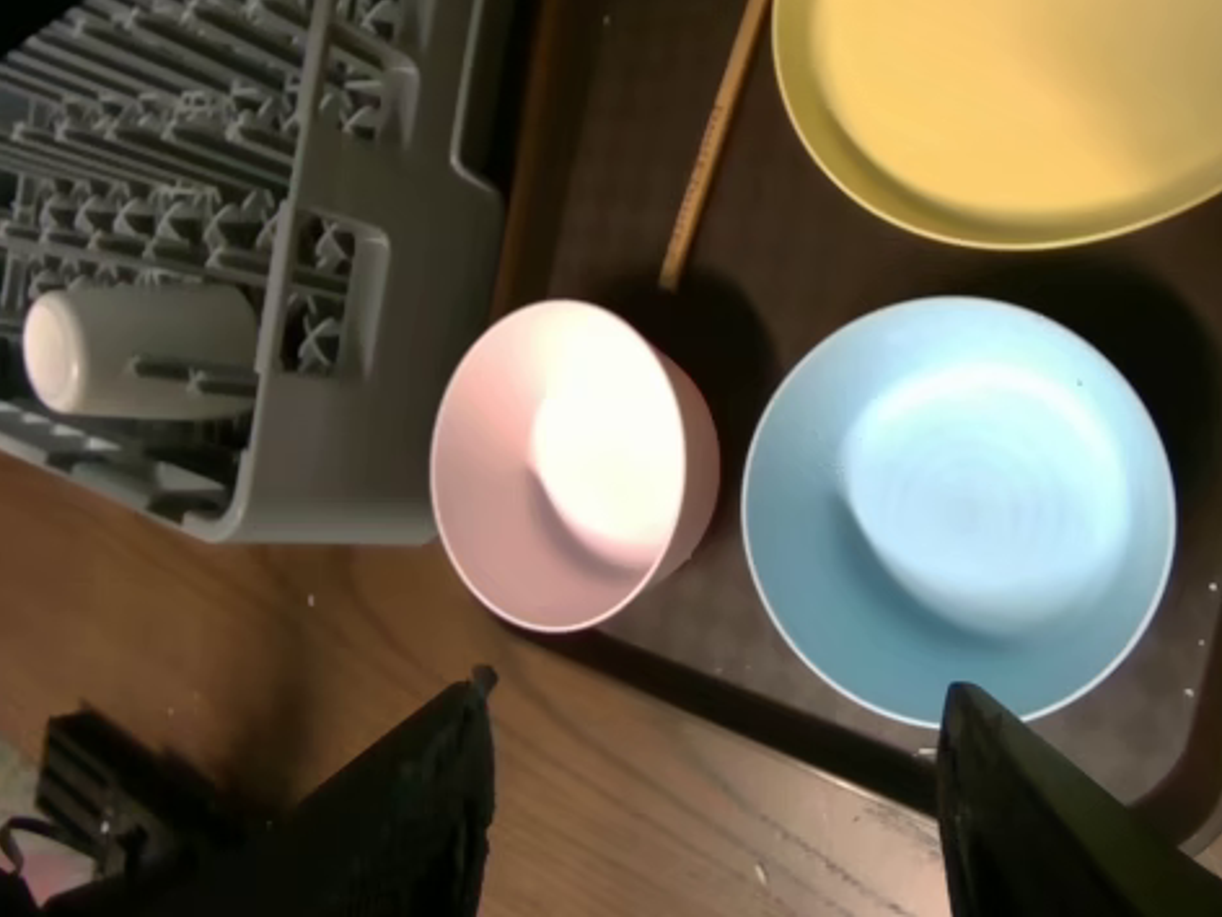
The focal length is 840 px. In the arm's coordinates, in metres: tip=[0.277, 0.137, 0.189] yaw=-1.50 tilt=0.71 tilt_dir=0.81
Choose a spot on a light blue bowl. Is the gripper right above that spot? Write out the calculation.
Light blue bowl: at (961, 511)
Going straight down, the gripper lands at: (1018, 603)
Error right in the image ≈ -0.017 m
Error up in the image ≈ 0.028 m
Image right, in the arm's axes = (cos(yaw), sin(yaw)) = (cos(-1.50), sin(-1.50)) = (0.071, -0.997)
Image up, in the arm's axes = (-sin(yaw), cos(yaw)) = (0.997, 0.071)
Move = error right · image right + error up · image up = -0.017 · (0.071, -0.997) + 0.028 · (0.997, 0.071) = (0.027, 0.019) m
Goal = tip + move = (0.277, 0.137) + (0.027, 0.019) = (0.304, 0.156) m
Length of the move = √(0.027² + 0.019²) = 0.033 m
Lined up (within 0.02 m)? 0.033 ≥ 0.02, so no
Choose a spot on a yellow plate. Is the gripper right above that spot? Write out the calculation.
Yellow plate: at (1026, 115)
Going straight down, the gripper lands at: (1018, 603)
Error right in the image ≈ 0.005 m
Error up in the image ≈ 0.156 m
Image right, in the arm's axes = (cos(yaw), sin(yaw)) = (cos(-1.50), sin(-1.50)) = (0.071, -0.997)
Image up, in the arm's axes = (-sin(yaw), cos(yaw)) = (0.997, 0.071)
Move = error right · image right + error up · image up = 0.005 · (0.071, -0.997) + 0.156 · (0.997, 0.071) = (0.156, 0.006) m
Goal = tip + move = (0.277, 0.137) + (0.156, 0.006) = (0.433, 0.143) m
Length of the move = √(0.156² + 0.006²) = 0.156 m
Lined up (within 0.02 m)? 0.156 ≥ 0.02, so no
